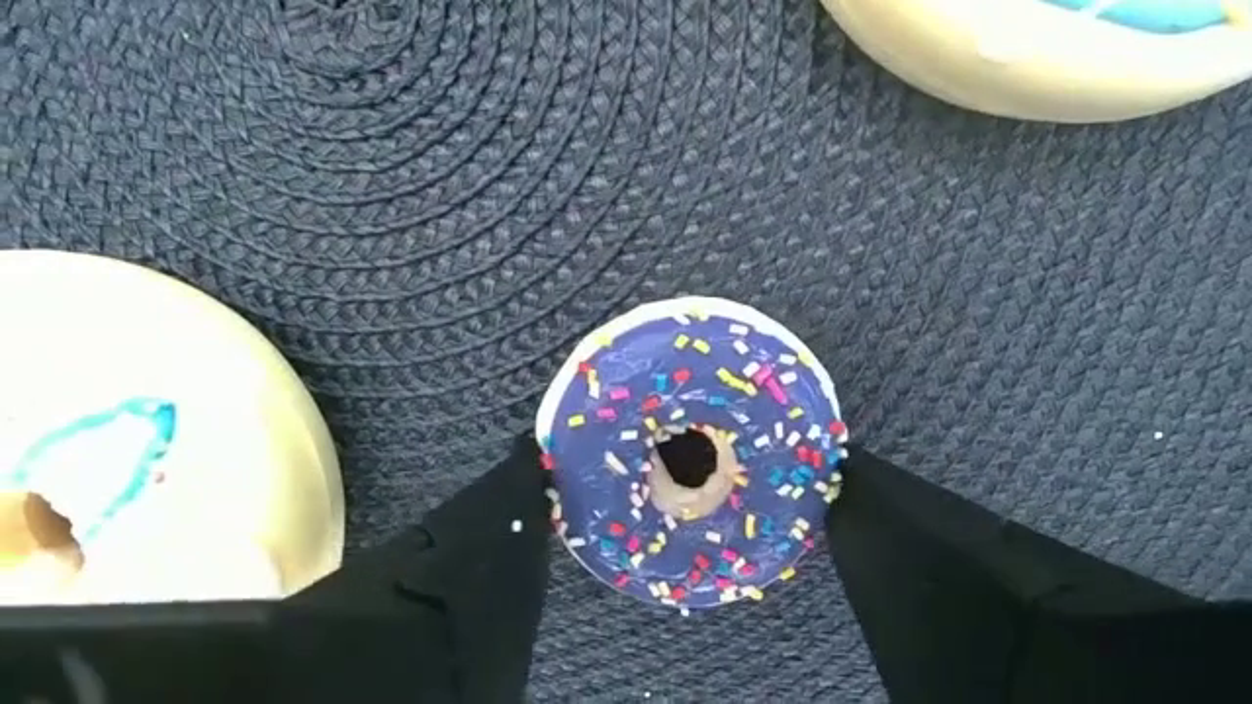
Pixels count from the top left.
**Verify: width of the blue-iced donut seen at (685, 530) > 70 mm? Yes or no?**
No

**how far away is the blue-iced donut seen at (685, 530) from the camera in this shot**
97 mm

